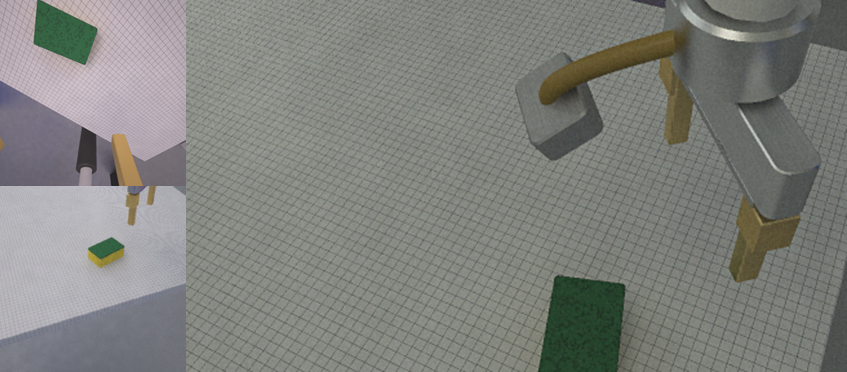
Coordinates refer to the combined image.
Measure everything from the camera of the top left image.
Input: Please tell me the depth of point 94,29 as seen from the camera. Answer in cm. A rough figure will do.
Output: 17 cm
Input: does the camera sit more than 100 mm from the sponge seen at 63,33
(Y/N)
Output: Y
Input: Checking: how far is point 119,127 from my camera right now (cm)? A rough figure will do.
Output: 33 cm
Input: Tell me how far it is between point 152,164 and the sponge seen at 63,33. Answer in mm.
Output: 2692 mm
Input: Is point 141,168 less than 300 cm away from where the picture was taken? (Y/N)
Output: Y
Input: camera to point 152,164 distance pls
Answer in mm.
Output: 1990 mm
